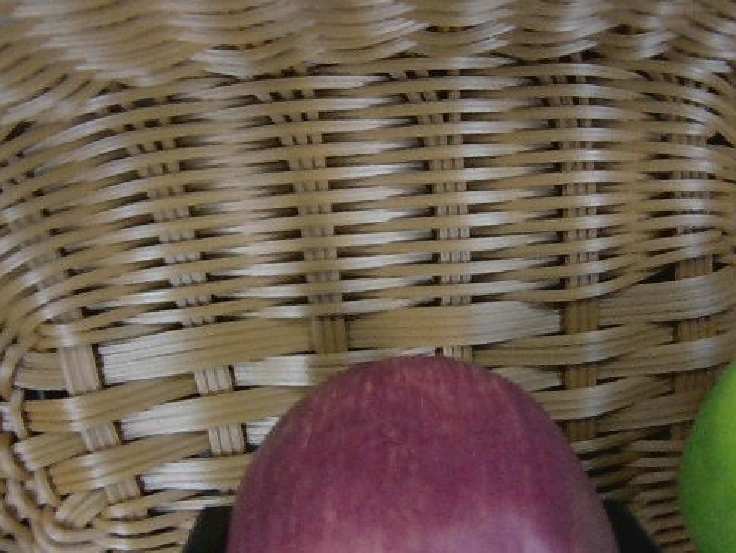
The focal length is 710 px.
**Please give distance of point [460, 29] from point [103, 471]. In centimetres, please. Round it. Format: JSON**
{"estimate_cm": 14}

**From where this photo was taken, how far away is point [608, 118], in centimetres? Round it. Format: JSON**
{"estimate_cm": 18}

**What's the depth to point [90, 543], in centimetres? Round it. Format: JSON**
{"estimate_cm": 19}

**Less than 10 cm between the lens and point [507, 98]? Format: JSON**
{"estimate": false}

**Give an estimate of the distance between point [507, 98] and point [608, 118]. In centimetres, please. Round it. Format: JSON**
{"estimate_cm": 3}

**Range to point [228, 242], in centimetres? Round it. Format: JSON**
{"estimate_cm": 17}

